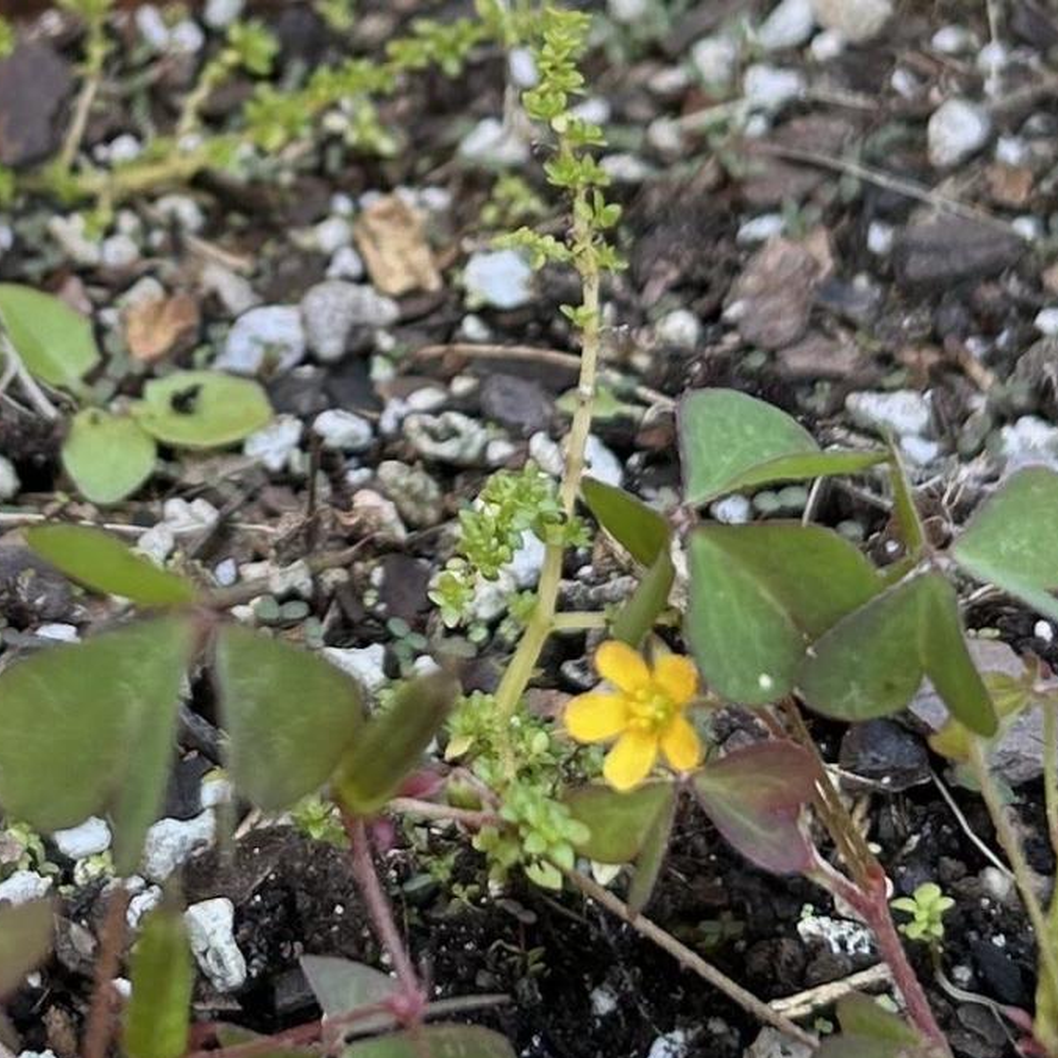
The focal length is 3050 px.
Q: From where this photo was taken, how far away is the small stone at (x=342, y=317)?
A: 23.0 cm
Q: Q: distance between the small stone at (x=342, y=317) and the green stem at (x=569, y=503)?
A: 4.8 cm
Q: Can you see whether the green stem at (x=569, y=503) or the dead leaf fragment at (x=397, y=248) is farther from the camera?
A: The dead leaf fragment
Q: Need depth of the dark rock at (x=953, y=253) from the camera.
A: 22.5 cm
